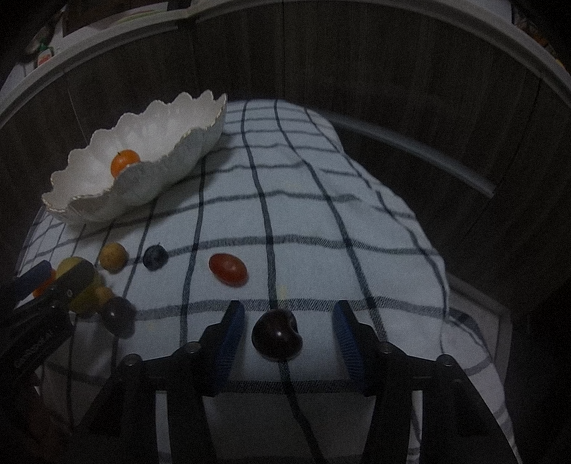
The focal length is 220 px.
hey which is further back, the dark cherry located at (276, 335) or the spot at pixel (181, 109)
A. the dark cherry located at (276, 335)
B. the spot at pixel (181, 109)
B.
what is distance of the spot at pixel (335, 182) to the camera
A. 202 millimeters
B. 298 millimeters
A.
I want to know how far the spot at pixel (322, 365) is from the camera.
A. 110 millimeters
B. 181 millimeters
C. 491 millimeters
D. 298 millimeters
A.
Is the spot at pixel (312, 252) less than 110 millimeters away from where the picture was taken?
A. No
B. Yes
A.
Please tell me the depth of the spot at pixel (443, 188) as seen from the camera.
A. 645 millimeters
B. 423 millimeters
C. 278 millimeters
B.
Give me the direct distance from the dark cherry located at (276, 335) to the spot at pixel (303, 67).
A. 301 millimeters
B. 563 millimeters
B.
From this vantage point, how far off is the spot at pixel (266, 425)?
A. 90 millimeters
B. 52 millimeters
A.
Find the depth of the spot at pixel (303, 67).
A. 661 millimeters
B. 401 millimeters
B.
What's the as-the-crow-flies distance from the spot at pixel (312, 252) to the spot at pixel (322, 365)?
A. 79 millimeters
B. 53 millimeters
A.
